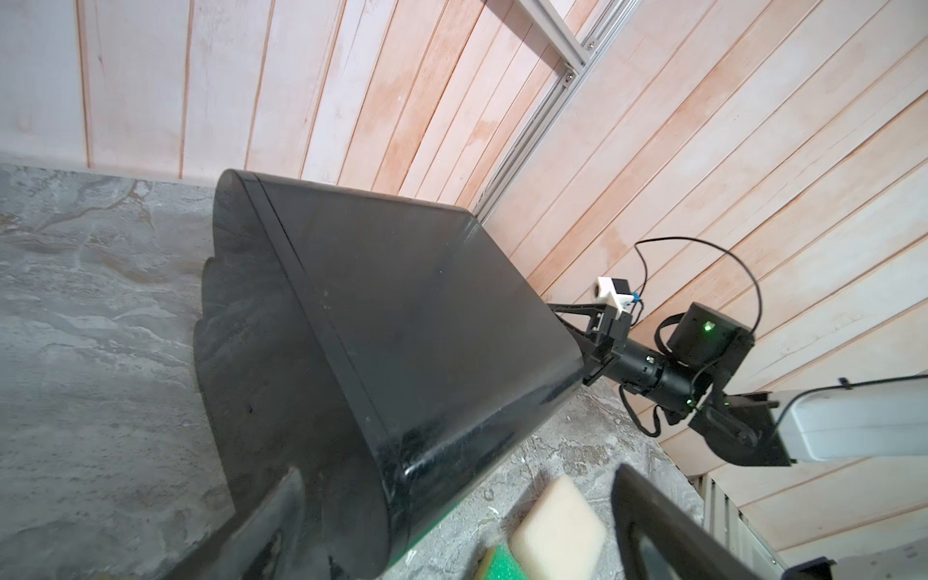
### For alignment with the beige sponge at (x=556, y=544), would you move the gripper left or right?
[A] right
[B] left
A

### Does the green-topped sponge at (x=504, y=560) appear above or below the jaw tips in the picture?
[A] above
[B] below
B

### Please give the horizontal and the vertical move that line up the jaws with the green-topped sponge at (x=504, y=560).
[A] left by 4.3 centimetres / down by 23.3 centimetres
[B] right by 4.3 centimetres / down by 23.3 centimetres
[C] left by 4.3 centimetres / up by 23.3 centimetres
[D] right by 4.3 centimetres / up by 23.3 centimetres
B

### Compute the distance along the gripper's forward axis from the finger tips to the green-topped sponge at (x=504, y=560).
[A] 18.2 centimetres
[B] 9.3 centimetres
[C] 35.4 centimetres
B

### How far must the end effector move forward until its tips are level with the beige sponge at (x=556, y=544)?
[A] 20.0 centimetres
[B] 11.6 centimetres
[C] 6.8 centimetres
B

